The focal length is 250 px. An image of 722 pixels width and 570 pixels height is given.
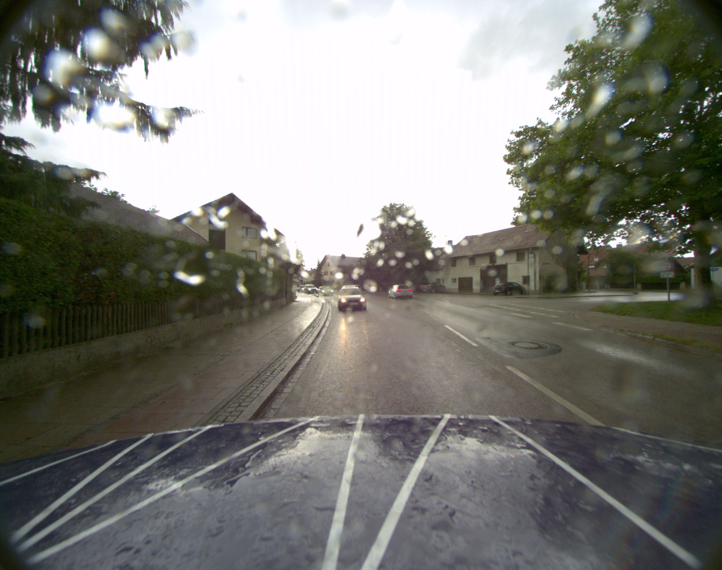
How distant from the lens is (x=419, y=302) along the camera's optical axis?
21170 mm

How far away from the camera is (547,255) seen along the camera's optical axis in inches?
1127

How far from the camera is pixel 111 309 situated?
4.62m

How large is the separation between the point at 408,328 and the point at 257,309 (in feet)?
23.4

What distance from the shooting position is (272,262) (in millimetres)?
19901

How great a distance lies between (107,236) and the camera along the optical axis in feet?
15.5

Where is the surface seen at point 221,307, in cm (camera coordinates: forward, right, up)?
(855, -475, -66)

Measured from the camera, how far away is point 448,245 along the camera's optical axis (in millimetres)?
43778

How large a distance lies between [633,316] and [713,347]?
18.7 feet

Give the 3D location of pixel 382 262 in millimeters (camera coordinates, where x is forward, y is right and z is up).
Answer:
(41884, 3330, 4129)

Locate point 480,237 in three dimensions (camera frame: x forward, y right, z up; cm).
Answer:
(3830, 1777, 757)

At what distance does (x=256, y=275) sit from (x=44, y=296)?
8.28 meters

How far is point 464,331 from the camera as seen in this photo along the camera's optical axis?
8.45 meters

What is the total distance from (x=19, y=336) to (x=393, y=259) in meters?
37.6

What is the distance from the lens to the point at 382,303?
70.6 feet

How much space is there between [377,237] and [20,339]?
133ft

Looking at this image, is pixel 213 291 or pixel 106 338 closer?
pixel 106 338

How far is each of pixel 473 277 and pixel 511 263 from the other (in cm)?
544

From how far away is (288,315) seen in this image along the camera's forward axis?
43.1 feet

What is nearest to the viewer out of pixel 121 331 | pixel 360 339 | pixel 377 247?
pixel 121 331

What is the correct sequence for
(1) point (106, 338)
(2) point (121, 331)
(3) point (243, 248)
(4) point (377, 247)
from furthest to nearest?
(4) point (377, 247), (3) point (243, 248), (2) point (121, 331), (1) point (106, 338)

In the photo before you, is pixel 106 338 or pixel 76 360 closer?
pixel 76 360

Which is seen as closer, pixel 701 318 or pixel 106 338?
pixel 106 338
